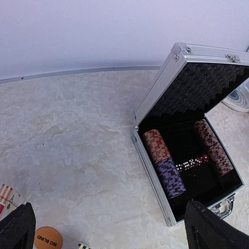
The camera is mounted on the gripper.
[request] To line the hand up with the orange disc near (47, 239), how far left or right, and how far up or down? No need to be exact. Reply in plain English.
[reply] Slide 10 centimetres left and 20 centimetres down.
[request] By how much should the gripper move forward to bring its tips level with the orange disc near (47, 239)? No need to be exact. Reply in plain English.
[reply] Close to 8 centimetres.
